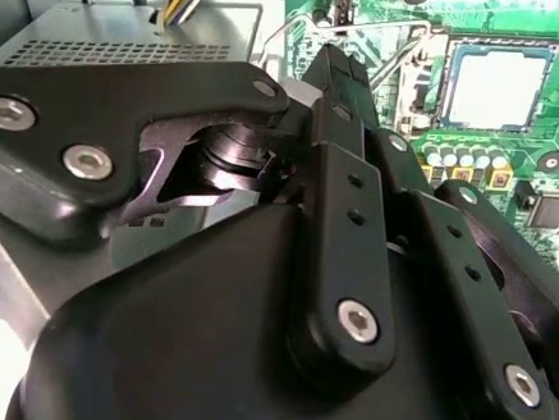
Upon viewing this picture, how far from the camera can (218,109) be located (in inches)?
4.23

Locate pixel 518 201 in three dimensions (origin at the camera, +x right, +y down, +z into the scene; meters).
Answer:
(0.116, -0.004, 0.243)

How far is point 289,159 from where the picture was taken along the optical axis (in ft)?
0.409

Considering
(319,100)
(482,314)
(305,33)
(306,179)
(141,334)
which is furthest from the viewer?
(305,33)

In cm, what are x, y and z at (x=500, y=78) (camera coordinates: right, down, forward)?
(8.9, -5.3, 19.9)

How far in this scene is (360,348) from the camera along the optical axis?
6.8 centimetres

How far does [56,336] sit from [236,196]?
7.6 centimetres

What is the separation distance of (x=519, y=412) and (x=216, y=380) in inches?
1.64

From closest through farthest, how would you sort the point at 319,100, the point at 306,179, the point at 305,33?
the point at 306,179
the point at 319,100
the point at 305,33

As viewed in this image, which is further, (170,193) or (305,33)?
(305,33)

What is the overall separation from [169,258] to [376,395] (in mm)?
35

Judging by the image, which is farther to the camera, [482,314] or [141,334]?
[482,314]

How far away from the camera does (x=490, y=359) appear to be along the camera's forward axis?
7.5 centimetres

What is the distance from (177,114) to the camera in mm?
99

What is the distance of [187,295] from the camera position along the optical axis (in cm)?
7.1

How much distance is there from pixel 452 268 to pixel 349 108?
62mm

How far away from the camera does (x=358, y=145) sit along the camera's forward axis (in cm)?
12.4

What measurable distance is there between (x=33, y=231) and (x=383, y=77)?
0.541 ft

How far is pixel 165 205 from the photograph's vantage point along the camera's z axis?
124 mm

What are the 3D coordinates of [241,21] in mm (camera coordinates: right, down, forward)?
(-15, -73, 192)

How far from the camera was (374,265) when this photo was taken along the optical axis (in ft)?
0.272

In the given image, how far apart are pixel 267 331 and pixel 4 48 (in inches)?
6.05

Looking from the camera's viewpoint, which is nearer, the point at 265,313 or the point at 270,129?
the point at 265,313
